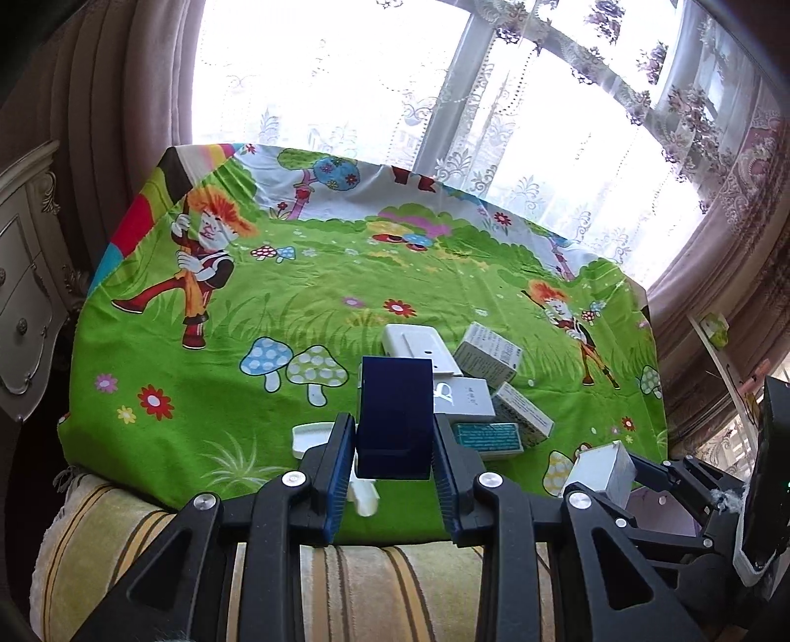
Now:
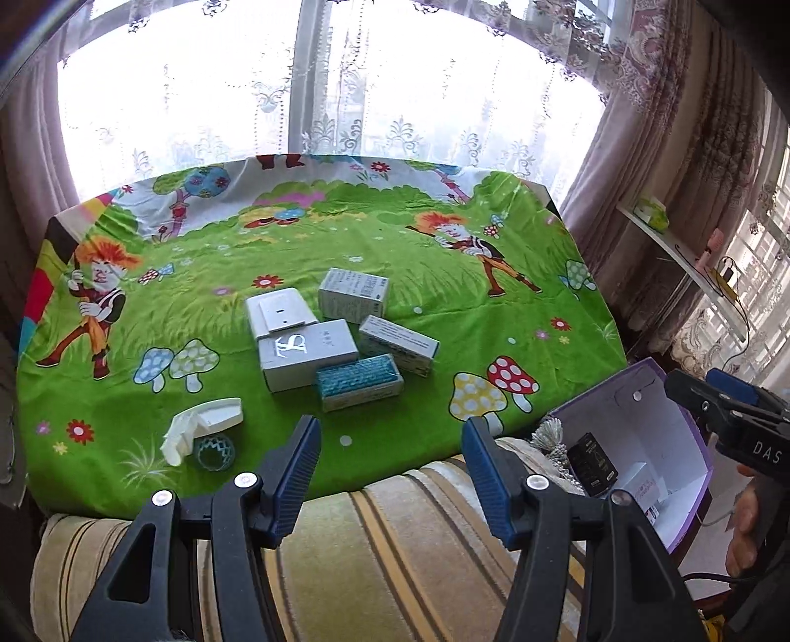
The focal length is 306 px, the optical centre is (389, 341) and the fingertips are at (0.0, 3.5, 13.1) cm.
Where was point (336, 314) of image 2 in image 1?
[469, 369]
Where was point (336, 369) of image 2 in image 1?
[473, 427]
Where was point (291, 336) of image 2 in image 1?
[439, 383]
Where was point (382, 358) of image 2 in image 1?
[510, 426]
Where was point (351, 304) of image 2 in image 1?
[487, 364]
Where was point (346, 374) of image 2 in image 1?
[482, 434]
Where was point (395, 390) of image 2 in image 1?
[511, 457]
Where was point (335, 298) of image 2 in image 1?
[476, 354]
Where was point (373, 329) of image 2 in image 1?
[507, 396]
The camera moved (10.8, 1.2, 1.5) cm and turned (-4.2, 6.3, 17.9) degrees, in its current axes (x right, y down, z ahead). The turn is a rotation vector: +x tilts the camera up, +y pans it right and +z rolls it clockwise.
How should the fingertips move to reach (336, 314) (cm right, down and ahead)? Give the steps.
Same point in image 1: (469, 369)
Lens distortion: small
Without the rotation = (469, 369) rotated by (4.2, -6.3, -17.9) degrees = (435, 326)
Parallax in x = 435 − 336 = 99 px
Pixels from centre = 435 − 389 = 46 px
Depth = (focal length × move right − pixels from centre × move ahead) / parallax = (306 × 10.8 − 46 × 1.5) / 99 = (3304.8 − 69) / 99 = 3235.8 / 99 = 32.7 cm
Right of the camera = (x − centre x) × depth / focal length = (336 − 389) × 32.7 / 306 = -5.7 cm
Down from the camera = (y − centre y) × depth / focal length = (314 − 341) × 32.7 / 306 = -2.9 cm
Offset = (right, down, depth) − fingertips = (-5.7, -2.9, 32.7) − (0.0, 3.5, 13.1) = (-5.7, -6.4, 19.6) cm
Between the fingers? no
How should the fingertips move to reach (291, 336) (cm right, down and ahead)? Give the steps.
Same point in image 1: (439, 383)
Lens distortion: small
Without the rotation = (439, 383) rotated by (4.2, -6.3, -17.9) degrees = (412, 348)
Parallax in x = 412 − 291 = 121 px
Pixels from centre = 412 − 389 = 23 px
Depth = (focal length × move right − pixels from centre × move ahead) / parallax = (306 × 10.8 − 23 × 1.5) / 121 = (3304.8 − 34.5) / 121 = 3270.3 / 121 = 27.0 cm
Right of the camera ≈ -9.0 cm
Down from the camera ≈ -0.5 cm
Offset = (right, down, depth) − fingertips = (-9.0, -0.5, 27.0) − (0.0, 3.5, 13.1) = (-9.0, -4.0, 13.9) cm
Between the fingers? no
